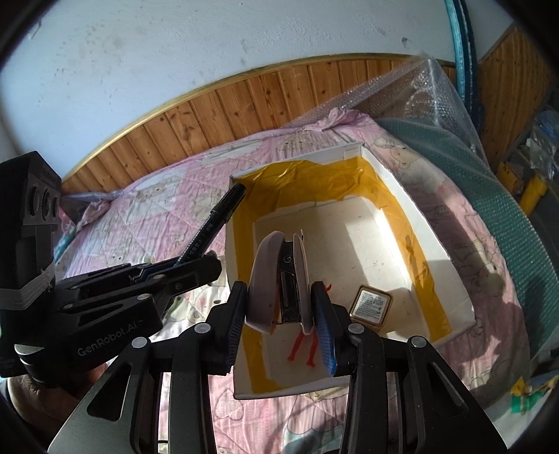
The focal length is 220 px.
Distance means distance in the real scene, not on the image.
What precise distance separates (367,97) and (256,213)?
507mm

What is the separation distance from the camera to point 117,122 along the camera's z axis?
520mm

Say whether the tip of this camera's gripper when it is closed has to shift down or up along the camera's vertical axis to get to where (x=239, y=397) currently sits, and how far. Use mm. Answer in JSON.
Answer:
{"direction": "down", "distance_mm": 99}

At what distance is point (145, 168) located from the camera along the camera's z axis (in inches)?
26.70

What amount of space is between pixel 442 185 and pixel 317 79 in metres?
0.447

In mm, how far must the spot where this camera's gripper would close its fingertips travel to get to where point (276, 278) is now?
20

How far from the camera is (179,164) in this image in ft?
2.201

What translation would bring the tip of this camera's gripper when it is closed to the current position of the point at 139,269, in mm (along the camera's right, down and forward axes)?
(-100, -9, 3)

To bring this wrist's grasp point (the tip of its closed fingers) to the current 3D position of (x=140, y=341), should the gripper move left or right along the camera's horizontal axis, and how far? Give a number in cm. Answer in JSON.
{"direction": "left", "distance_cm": 5.5}

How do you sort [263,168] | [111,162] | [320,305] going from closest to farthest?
[320,305]
[263,168]
[111,162]

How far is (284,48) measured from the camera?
17.06 inches

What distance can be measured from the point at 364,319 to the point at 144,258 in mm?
473

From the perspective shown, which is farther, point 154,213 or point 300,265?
point 154,213

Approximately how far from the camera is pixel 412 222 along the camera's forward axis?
22.0 centimetres

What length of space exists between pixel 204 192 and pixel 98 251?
17.27 inches

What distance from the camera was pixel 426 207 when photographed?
33.3 centimetres

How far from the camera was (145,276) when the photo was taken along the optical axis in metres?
0.123

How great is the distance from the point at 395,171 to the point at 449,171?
15.9cm

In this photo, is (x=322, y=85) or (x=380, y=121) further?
(x=380, y=121)

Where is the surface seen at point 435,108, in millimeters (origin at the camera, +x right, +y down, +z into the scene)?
(531, -412, 485)

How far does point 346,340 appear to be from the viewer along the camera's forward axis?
0.074m

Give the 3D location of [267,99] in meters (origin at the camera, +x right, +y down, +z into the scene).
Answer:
(-0.026, -0.391, 0.551)

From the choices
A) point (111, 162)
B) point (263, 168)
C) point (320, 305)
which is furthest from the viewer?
point (111, 162)

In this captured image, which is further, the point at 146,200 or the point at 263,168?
the point at 146,200

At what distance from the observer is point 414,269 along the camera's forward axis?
0.237 metres

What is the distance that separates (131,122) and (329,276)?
0.751 metres

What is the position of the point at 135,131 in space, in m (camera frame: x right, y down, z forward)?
(-0.481, -0.340, 0.559)
